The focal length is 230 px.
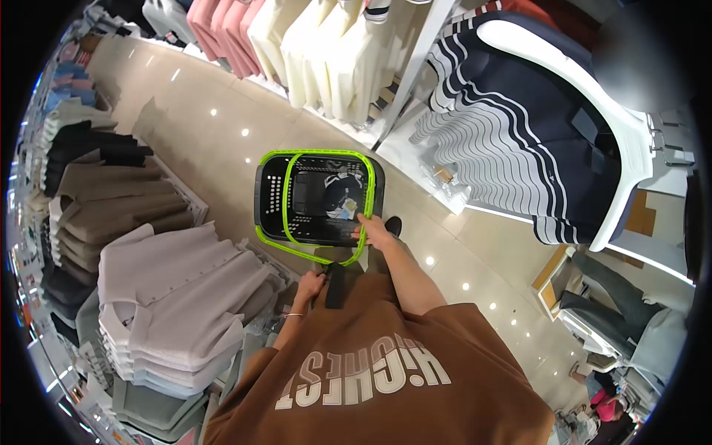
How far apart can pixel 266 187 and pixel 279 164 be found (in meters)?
0.173

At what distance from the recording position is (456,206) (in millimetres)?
1176

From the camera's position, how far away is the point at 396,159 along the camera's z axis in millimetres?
1170

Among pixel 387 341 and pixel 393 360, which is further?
pixel 387 341

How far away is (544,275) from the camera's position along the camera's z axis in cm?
133.2

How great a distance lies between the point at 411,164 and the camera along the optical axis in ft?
3.812

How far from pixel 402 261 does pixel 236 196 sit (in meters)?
1.282

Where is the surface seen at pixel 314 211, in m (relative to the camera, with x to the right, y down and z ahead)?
(-0.215, -0.092, 1.277)

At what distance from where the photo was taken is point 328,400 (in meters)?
0.181

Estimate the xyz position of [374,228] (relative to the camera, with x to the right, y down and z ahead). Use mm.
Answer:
(59, 0, 606)

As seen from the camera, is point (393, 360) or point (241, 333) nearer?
point (393, 360)

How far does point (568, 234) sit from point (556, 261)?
1.537m

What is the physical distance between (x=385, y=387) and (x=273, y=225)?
0.903 metres

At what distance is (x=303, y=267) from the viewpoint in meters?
1.469

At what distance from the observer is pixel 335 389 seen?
0.644 feet

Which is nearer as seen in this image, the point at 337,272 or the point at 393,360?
the point at 393,360

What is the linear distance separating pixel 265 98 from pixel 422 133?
44.26 inches

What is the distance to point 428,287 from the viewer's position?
0.379m

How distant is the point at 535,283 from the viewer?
1343 mm

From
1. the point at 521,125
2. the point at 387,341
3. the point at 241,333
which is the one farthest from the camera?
the point at 241,333

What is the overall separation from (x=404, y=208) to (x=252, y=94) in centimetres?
126.8

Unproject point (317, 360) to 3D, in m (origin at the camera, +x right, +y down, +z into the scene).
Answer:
(-0.043, 0.163, 0.244)

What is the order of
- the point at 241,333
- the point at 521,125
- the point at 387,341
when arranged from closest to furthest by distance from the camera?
the point at 387,341 → the point at 521,125 → the point at 241,333
